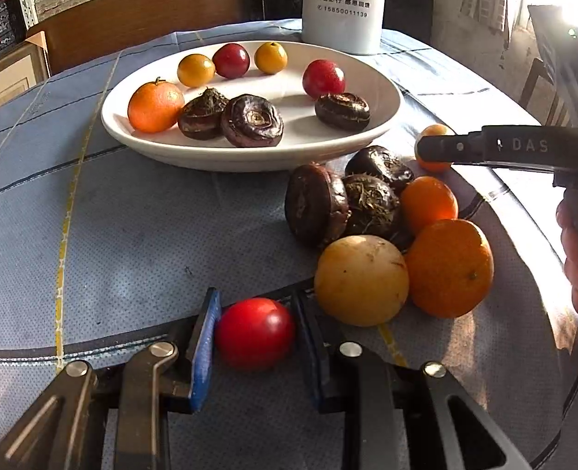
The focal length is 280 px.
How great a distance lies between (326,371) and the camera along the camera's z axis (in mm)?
74

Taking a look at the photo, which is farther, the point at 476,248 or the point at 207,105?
the point at 207,105

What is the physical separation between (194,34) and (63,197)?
457 mm

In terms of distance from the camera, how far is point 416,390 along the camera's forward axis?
6.7cm

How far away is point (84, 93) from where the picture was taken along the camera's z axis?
0.277 metres

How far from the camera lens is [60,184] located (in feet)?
0.552

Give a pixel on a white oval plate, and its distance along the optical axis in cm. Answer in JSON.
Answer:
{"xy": [250, 156], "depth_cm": 13.5}

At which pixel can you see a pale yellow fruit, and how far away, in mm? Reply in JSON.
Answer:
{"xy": [359, 278], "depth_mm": 107}

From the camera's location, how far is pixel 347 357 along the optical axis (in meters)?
0.075

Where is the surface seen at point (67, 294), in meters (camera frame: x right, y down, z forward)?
(-0.120, 0.034, 0.118)

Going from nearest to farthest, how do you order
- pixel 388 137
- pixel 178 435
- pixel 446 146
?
pixel 178 435, pixel 446 146, pixel 388 137

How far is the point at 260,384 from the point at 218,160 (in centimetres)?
10.8

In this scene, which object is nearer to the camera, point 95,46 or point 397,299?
point 397,299

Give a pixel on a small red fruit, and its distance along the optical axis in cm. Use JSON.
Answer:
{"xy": [255, 335], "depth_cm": 9.4}

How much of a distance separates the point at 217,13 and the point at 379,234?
3.771 ft

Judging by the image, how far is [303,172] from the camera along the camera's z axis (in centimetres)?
13.4

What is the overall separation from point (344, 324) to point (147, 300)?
95 mm

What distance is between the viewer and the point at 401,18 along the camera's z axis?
1.158 meters

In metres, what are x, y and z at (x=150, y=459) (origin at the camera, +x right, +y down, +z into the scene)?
(-0.025, 0.045, 0.038)

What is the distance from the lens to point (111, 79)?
30.2cm
